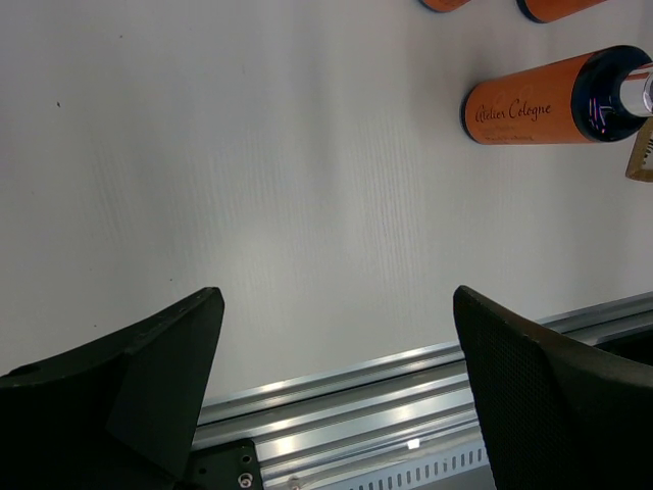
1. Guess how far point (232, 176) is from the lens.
32.1cm
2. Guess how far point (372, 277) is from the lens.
37.3cm
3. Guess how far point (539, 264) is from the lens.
41.7cm
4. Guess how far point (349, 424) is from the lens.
40.4cm
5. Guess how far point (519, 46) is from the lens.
35.4cm
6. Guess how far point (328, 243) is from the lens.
35.4cm
